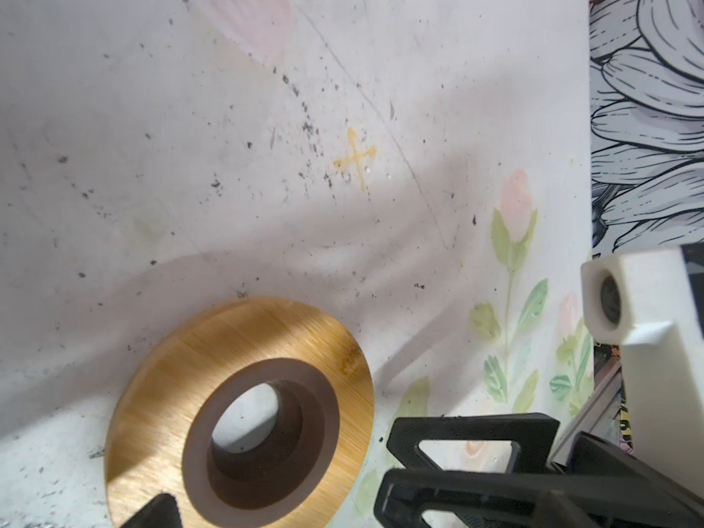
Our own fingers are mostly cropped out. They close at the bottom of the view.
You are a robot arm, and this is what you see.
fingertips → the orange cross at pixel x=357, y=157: 0.140 m
